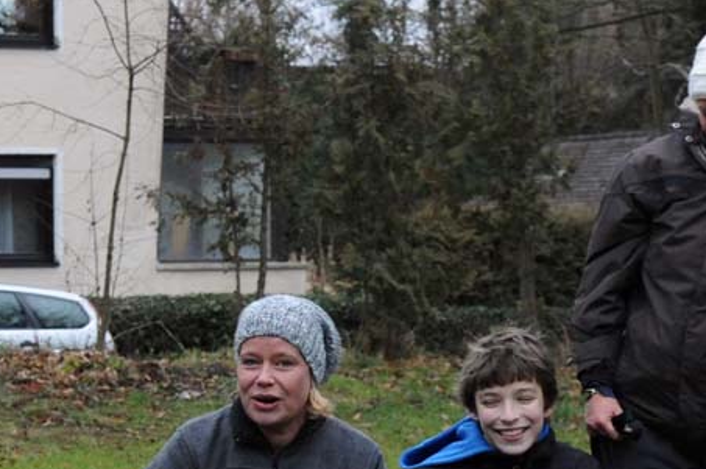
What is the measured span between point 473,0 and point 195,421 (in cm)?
1361

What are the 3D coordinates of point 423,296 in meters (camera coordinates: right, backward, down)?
(0.68, -16.52, 0.61)

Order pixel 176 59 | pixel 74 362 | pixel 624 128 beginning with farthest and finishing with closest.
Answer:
1. pixel 624 128
2. pixel 176 59
3. pixel 74 362

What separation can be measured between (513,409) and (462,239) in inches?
482

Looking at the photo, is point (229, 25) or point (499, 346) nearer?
point (499, 346)

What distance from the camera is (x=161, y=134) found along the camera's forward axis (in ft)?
83.2

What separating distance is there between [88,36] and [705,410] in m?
20.8

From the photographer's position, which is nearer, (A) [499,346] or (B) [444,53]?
(A) [499,346]

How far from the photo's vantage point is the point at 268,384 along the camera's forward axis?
15.6ft

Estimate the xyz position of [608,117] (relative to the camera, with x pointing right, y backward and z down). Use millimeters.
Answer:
(4745, -32146, -2161)

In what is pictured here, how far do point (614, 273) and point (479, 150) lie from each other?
12.4 m

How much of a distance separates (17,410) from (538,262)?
10.5m

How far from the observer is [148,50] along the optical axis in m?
24.2

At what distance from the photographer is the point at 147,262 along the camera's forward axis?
82.8 ft

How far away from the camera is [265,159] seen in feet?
59.7

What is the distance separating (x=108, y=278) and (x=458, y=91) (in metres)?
4.09

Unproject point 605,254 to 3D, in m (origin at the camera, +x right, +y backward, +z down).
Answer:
(0.80, -5.45, 0.07)

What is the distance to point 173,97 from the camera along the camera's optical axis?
23199 mm

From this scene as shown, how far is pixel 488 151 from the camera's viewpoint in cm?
1784

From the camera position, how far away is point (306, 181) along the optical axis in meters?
17.4

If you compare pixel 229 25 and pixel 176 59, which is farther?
pixel 176 59

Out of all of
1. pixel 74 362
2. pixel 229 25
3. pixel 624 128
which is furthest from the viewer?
pixel 624 128

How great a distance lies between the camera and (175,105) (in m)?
24.8
